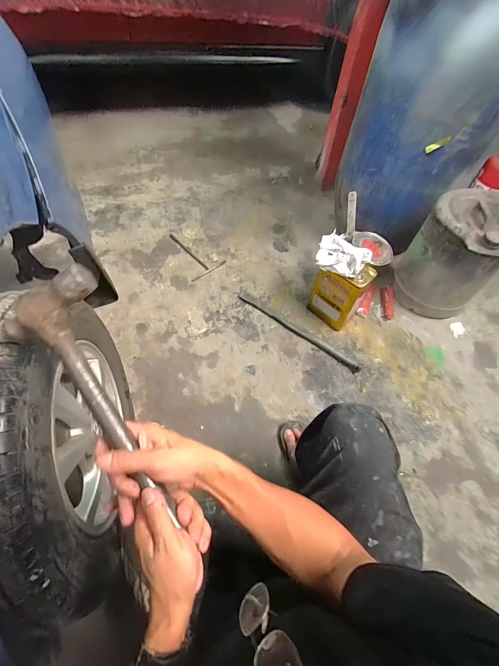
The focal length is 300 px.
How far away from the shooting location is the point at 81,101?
2.050 metres

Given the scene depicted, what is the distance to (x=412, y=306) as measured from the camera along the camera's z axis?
4.205 ft

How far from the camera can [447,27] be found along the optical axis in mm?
728

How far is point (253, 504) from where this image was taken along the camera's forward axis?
0.385 metres

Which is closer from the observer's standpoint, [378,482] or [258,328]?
[378,482]

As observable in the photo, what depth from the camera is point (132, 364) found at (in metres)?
1.105

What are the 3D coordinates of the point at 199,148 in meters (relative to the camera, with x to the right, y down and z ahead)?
(-0.336, -1.234, 2.045)

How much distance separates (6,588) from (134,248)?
4.429ft

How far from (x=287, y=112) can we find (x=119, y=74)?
114.2 cm

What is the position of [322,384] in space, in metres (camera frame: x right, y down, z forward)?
(0.262, 0.186, 1.094)

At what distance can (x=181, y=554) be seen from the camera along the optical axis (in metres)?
0.319

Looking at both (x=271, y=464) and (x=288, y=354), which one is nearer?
(x=271, y=464)

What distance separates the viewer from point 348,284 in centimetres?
105.3

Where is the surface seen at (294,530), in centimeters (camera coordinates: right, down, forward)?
(5.6, 24.4, 37.6)

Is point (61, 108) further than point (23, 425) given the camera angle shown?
Yes

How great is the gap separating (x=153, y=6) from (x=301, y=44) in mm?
814

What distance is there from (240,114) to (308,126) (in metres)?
0.520

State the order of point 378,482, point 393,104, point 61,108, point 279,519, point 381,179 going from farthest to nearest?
point 61,108
point 381,179
point 393,104
point 378,482
point 279,519

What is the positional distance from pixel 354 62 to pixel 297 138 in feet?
2.983

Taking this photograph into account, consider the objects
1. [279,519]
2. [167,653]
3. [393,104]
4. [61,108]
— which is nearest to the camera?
[167,653]

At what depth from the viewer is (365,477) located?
17.84 inches

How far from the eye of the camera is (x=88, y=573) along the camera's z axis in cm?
48.2

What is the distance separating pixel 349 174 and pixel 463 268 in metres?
0.562
